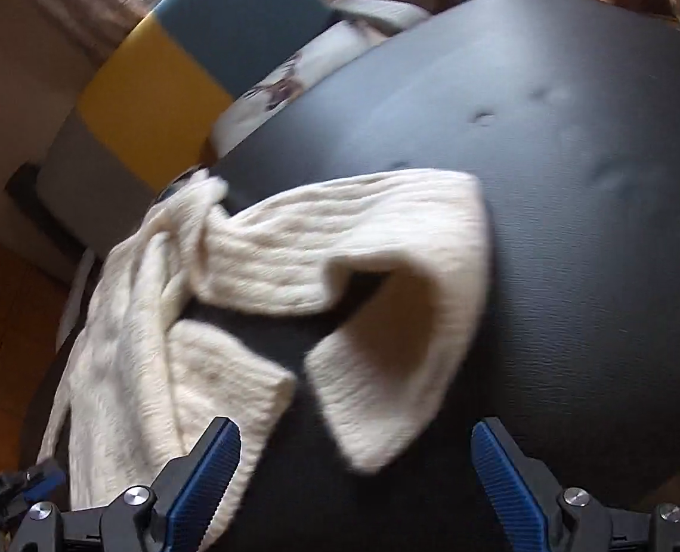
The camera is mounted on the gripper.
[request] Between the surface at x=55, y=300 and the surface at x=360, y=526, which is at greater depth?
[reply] surface at x=55, y=300
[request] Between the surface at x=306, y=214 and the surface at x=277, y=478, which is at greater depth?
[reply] surface at x=306, y=214
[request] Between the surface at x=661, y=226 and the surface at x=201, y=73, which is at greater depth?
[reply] surface at x=201, y=73
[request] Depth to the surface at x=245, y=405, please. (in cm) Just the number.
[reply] 21.0
